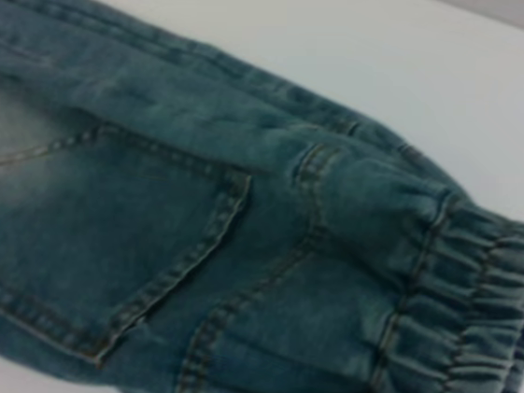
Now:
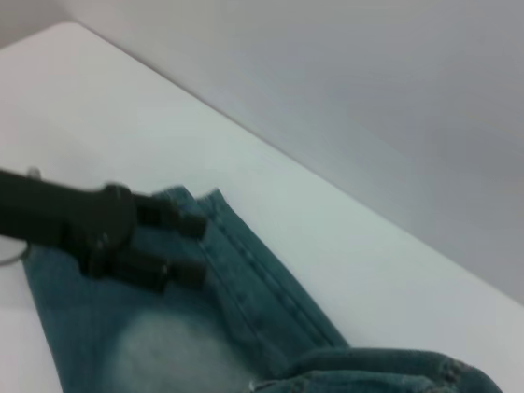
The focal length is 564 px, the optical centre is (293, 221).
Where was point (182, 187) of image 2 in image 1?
out of view
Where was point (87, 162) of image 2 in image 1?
out of view
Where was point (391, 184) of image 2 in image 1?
out of view
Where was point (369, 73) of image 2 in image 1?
out of view
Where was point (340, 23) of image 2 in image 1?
out of view
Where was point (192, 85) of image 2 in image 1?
out of view
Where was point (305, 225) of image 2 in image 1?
out of view
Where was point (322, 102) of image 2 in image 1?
out of view
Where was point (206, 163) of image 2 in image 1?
out of view
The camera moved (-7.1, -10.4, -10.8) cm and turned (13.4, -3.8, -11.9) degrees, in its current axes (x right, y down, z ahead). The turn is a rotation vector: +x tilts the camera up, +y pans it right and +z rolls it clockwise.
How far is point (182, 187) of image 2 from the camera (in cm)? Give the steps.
Same point in image 1: out of view, so can't triangulate
Estimated depth ≈ 57.5 cm
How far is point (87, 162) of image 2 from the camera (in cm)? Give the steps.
Same point in image 1: out of view, so can't triangulate
Estimated depth ≈ 60.8 cm
